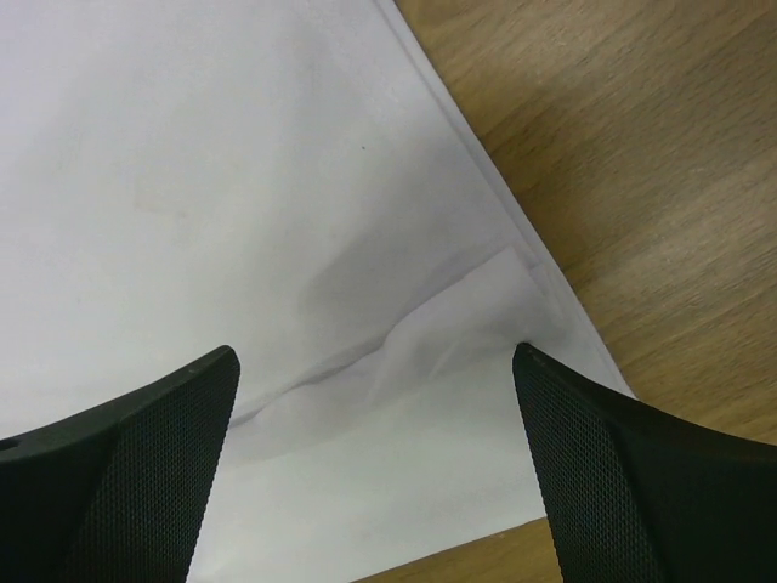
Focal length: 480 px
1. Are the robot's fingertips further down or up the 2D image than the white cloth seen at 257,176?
down
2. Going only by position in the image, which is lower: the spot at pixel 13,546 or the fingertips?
the spot at pixel 13,546
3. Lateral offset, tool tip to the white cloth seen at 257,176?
0.040 m left
